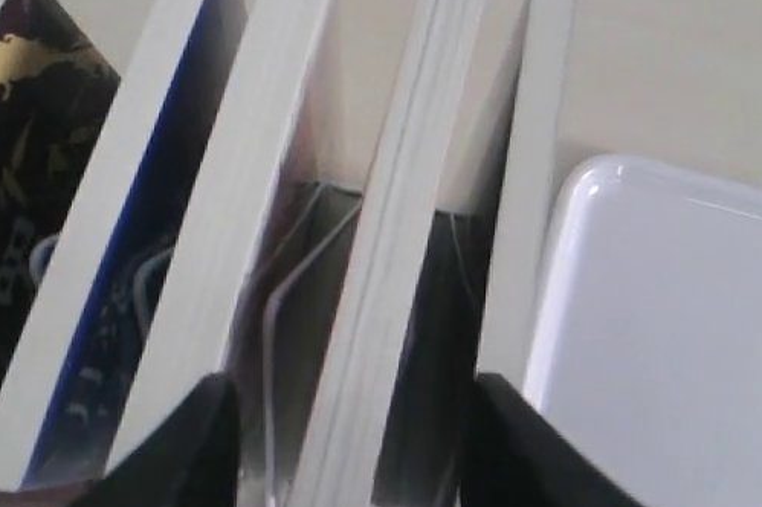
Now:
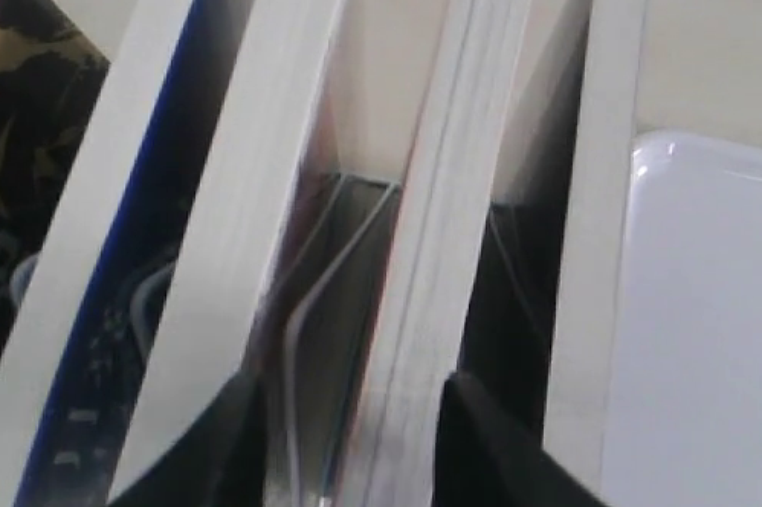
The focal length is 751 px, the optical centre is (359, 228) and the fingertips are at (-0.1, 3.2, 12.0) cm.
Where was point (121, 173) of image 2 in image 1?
[127, 176]
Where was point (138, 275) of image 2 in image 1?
[140, 257]
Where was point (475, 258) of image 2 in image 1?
[419, 266]
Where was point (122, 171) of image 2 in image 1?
[128, 175]
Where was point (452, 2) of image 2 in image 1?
[410, 34]
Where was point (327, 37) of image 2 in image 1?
[305, 62]
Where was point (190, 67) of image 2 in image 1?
[189, 83]
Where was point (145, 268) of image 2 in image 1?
[146, 251]
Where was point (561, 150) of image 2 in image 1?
[499, 168]
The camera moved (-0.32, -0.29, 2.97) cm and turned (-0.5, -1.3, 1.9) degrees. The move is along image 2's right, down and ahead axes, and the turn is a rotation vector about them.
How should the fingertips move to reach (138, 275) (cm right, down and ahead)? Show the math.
Match in image 1: (140, 257)
Lens distortion: small, but there's too little parallax to triangulate reliably
Estimated depth ≈ 16.5 cm
Right of the camera = (x − centre x) × depth ÷ focal length = (138 − 359) × 16.5 ÷ 751 = -4.9 cm
Down from the camera = (y − centre y) × depth ÷ focal length = (275 − 228) × 16.5 ÷ 751 = 1.0 cm
Offset = (right, down, depth) − fingertips = (-4.9, 1.0, 16.5) − (-0.1, 3.2, 12.0) = (-4.8, -2.2, 4.5) cm
Between the fingers? no
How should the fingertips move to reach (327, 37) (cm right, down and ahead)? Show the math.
Match in image 1: (305, 62)
Lens distortion: small
Corrected for the turn = (305, 62) rotated by (0.5, 1.3, -1.9) degrees = (316, 57)
Disparity in y = 57 − 37 = 20 px
Pixels from centre = 57 − 228 = -171 px
Depth = (focal length × move down − pixels from centre × move ahead) ÷ disparity = (751 × (-0.29) − (-171) × 2.97) ÷ 20 = (-217.79 − (-507.87)) ÷ 20 = 290.08 ÷ 20 = 14.5 cm
Right of the camera = (x − centre x) × depth ÷ focal length = (327 − 359) × 14.5 ÷ 751 = -0.6 cm
Down from the camera = (y − centre y) × depth ÷ focal length = (37 − 228) × 14.5 ÷ 751 = -3.7 cm
Offset = (right, down, depth) − fingertips = (-0.6, -3.7, 14.5) − (-0.1, 3.2, 12.0) = (-0.5, -6.9, 2.5) cm
Between the fingers? no
